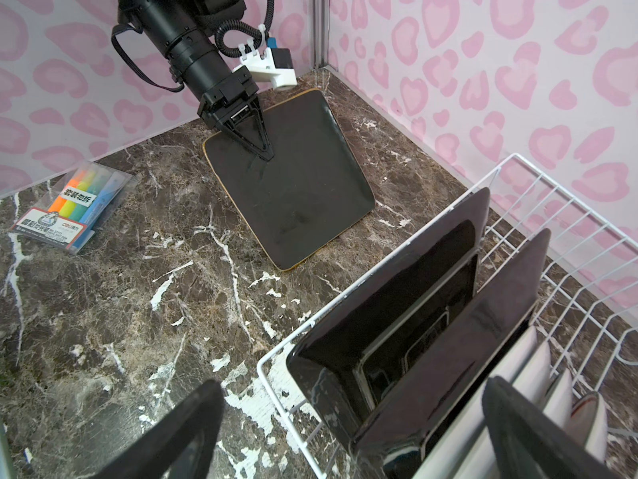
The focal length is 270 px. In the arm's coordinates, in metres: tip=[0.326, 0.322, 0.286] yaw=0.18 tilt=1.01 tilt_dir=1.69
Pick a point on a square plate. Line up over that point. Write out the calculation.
Square plate: pixel (299, 187)
Spot straight below the gripper: (330, 406)
Error right in the picture: about -0.059 m
Error up in the picture: about 0.278 m
Picture right, in the arm's axes = (cos(yaw), sin(yaw)) = (cos(0.18), sin(0.18)) = (0.984, 0.179)
Picture up, in the arm's axes = (-sin(yaw), cos(yaw)) = (-0.179, 0.984)
Move = error right * picture right + error up * picture up = -0.059 * (0.984, 0.179) + 0.278 * (-0.179, 0.984) = (-0.108, 0.263) m
New position = tip + move = (0.326, 0.322) + (-0.108, 0.263) = (0.218, 0.585) m
Distance to move = sqrt((-0.108)^2 + 0.263^2) = 0.284 m
Lined up to begin with (within 0.02 m)? 0.284 >= 0.02, so no
